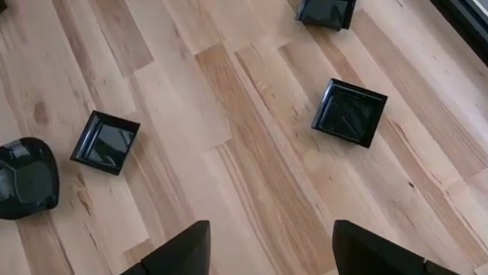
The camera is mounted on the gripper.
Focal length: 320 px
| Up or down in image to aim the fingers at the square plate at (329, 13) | up |
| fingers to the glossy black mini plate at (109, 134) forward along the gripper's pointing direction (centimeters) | 25.5 |
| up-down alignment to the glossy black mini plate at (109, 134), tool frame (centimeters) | 2.5 down |
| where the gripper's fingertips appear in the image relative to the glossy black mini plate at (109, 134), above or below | below |
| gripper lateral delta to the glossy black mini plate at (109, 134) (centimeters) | 16.5 to the left |
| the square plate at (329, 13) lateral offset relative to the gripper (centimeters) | 8.5 to the right |
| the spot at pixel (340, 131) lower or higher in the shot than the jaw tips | higher |
